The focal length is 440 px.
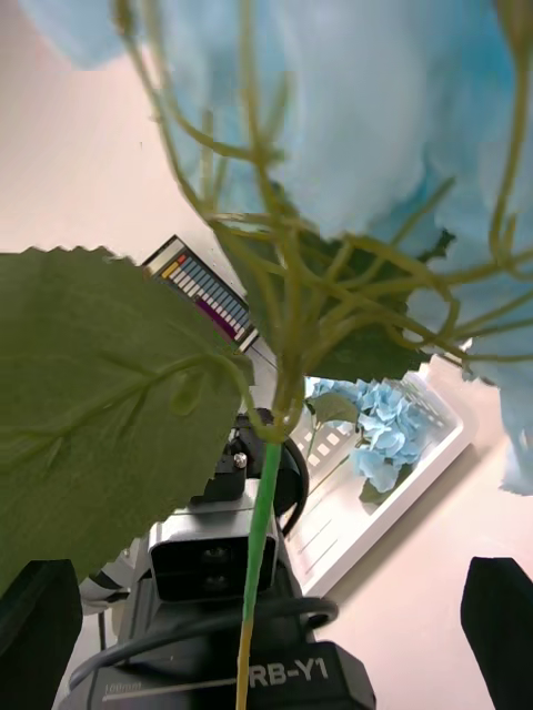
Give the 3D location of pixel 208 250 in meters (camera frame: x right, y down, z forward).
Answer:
(-0.266, -0.539, 2.207)

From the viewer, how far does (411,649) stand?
0.41 metres

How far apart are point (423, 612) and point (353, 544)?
0.11 m

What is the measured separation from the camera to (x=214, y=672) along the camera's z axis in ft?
0.51

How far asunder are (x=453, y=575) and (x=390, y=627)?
0.09 m

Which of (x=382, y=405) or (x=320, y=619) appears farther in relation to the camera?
(x=382, y=405)

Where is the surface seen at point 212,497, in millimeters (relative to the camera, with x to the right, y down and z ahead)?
(-22, 64, 199)

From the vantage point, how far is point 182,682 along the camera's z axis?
0.15 m

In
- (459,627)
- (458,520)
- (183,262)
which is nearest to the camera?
(459,627)

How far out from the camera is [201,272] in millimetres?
2160

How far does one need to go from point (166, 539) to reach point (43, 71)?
98.19 inches

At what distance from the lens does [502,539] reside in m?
0.41

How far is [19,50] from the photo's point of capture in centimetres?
197.5

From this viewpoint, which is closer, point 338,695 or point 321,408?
point 338,695

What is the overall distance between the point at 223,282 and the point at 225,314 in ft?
0.54

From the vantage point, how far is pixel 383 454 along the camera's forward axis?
561 millimetres

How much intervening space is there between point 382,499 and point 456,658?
0.703 ft

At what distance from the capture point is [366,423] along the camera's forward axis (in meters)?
0.58

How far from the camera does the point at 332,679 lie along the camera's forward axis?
0.15 m

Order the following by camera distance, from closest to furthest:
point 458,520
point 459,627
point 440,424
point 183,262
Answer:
point 459,627, point 458,520, point 440,424, point 183,262

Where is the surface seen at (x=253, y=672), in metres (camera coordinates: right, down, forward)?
(-0.003, 0.114, 0.155)

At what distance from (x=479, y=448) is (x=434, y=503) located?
84 mm

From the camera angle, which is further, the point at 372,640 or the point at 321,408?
the point at 321,408
